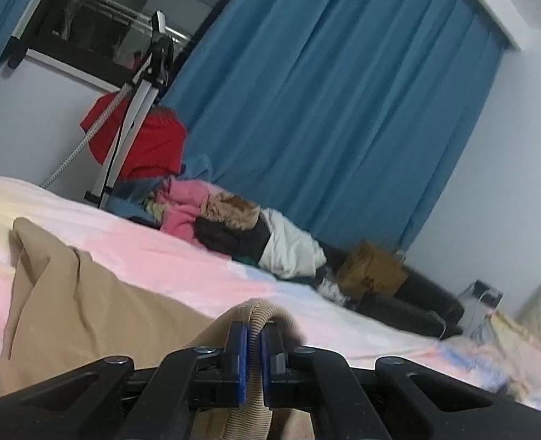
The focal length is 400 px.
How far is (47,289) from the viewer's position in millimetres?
353

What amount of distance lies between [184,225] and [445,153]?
158.6 centimetres

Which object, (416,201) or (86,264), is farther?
(416,201)

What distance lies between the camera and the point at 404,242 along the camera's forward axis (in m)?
2.276

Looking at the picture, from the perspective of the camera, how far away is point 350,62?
183.2 centimetres

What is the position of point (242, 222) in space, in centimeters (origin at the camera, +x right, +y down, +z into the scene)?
(-10.2, 0.9, 146.9)

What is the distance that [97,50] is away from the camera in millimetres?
1621

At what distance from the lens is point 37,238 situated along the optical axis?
0.418 m

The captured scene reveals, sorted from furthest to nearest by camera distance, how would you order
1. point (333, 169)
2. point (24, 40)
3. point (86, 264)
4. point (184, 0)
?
point (333, 169)
point (184, 0)
point (24, 40)
point (86, 264)

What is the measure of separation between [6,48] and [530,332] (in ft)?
8.224

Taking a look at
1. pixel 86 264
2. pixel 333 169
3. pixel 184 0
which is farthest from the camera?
pixel 333 169

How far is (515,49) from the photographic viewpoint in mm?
2129

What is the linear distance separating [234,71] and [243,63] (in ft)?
0.183

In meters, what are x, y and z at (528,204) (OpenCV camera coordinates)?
(1.325, -0.089, 1.774)

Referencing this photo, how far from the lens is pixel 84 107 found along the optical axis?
5.010 ft

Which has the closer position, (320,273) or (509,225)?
(320,273)

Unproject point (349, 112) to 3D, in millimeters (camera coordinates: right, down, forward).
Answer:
(384, -517, 1888)

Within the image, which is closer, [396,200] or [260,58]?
[260,58]

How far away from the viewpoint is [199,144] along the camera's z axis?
5.532ft

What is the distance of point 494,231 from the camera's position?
1.894 m

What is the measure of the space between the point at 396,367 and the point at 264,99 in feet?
5.667

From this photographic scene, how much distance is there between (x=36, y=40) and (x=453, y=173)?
2.316 metres

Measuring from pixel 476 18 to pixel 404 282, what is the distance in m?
1.665
